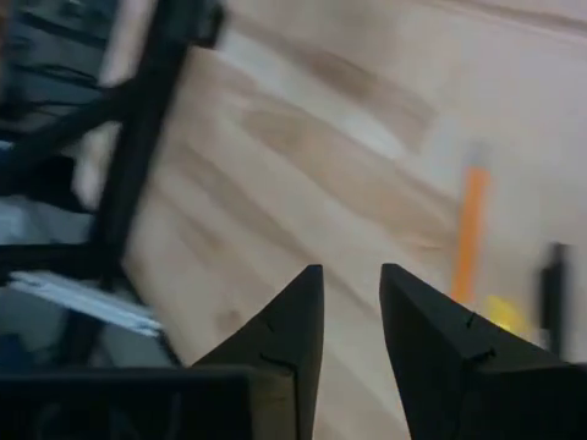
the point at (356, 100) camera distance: 27.1 cm
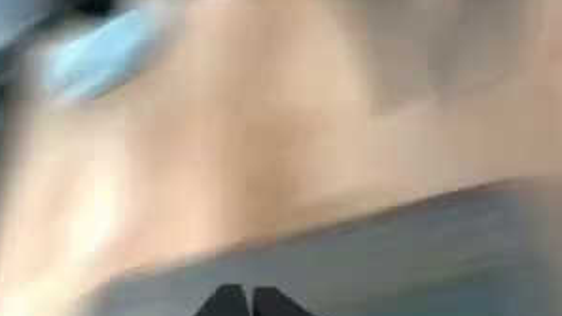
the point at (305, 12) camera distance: 42.7 cm
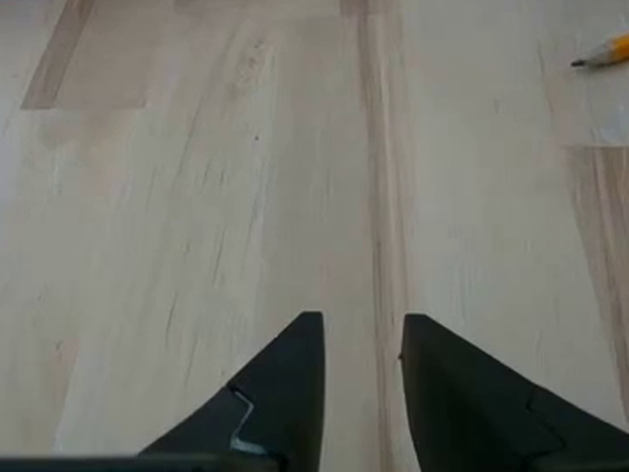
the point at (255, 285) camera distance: 16.0 cm
